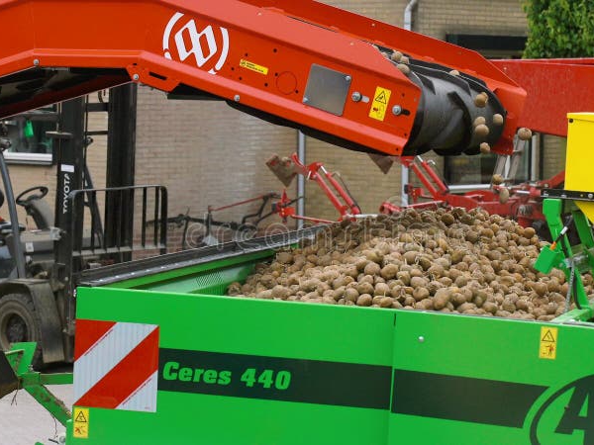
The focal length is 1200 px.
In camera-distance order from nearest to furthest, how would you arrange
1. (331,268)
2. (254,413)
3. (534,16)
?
1. (254,413)
2. (331,268)
3. (534,16)

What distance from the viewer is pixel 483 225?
19.0 ft

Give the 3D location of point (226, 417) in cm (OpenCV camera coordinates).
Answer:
(-24, 67, 413)

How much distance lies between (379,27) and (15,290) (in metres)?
5.88

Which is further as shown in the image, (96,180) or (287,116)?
(96,180)

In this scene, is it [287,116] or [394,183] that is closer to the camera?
[287,116]

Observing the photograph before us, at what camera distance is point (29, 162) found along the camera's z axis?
16497 mm

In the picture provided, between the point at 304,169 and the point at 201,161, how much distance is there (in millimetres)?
3352

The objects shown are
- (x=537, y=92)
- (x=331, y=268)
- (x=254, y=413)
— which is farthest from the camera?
(x=537, y=92)

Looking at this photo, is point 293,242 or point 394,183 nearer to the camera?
point 293,242

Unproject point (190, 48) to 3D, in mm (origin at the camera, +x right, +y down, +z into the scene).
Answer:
(-422, -689, 4785)

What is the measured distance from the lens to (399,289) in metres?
4.71

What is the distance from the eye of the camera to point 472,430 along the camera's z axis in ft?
12.6

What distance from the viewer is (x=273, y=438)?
160 inches

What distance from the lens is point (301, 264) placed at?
547cm

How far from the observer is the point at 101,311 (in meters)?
4.25

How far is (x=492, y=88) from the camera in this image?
17.5 feet

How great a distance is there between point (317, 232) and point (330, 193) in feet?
25.1

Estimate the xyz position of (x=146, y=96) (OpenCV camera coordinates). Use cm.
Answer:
(-196, -164, 1573)

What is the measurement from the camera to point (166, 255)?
215 inches

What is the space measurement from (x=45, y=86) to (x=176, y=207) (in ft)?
35.4

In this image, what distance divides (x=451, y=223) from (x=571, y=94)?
13.8 feet

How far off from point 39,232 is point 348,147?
6.65m
